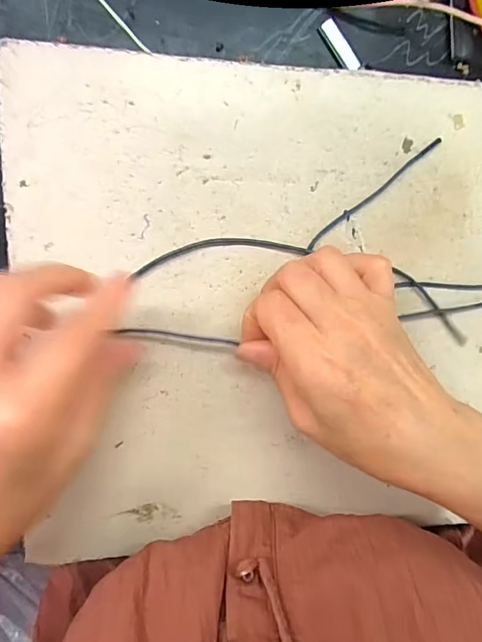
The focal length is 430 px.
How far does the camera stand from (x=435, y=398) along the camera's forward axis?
0.21m

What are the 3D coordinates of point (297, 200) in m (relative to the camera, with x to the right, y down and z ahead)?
(0.034, -0.072, 0.259)

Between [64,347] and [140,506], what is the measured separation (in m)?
0.14

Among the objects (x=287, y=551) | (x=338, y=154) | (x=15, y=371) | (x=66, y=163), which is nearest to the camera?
(x=15, y=371)

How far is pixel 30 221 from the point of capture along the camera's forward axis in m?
0.24

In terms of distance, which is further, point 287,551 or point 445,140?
point 445,140

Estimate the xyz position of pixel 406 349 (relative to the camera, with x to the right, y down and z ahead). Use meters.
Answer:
(0.082, 0.014, 0.214)

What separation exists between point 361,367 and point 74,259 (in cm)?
16.6

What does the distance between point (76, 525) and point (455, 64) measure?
38.5 centimetres

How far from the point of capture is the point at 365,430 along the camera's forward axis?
199 mm

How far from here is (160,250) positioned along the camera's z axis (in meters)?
0.25

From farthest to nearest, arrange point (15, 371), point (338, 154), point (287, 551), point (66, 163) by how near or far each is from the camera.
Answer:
point (338, 154), point (66, 163), point (287, 551), point (15, 371)

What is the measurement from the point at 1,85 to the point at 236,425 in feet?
0.76

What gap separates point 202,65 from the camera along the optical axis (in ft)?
0.79

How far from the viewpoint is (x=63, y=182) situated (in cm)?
23.6

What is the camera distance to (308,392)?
0.653ft

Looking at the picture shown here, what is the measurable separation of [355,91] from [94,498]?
29.1 centimetres

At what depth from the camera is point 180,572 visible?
0.668 feet

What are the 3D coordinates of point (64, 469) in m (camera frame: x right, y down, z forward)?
(-0.077, 0.065, 0.188)

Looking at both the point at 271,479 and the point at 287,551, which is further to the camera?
the point at 271,479

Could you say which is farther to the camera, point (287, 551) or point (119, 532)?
point (119, 532)

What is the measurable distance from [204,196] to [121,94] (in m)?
0.07

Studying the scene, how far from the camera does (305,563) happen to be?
204mm
